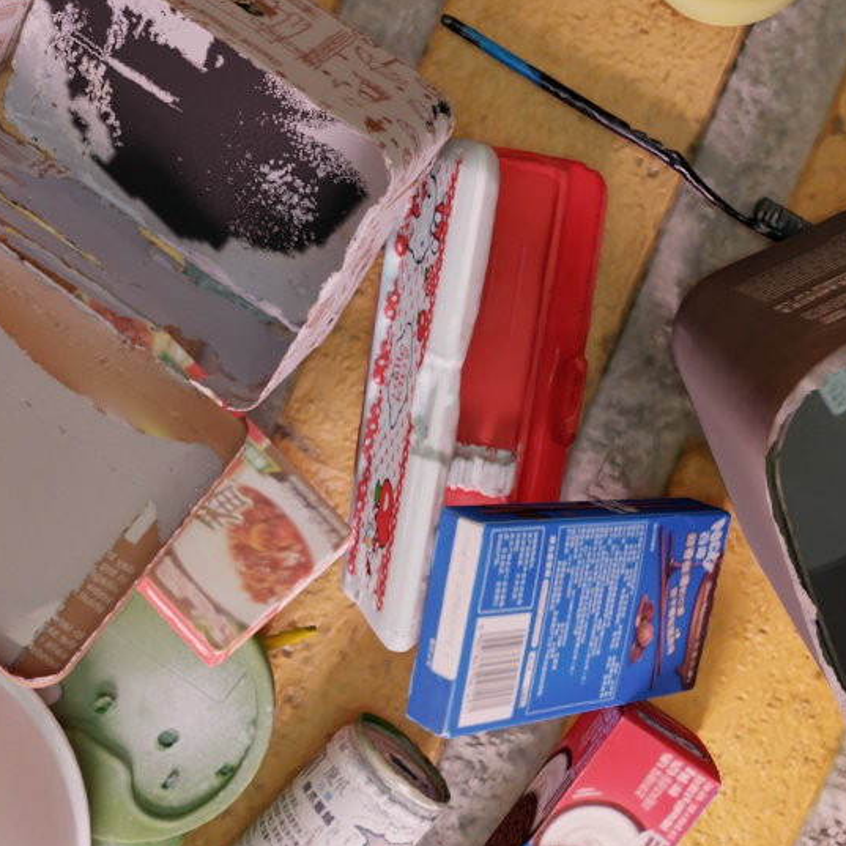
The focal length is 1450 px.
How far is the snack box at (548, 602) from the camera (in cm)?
59.4
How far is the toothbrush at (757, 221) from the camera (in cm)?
61.7
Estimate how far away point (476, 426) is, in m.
0.536
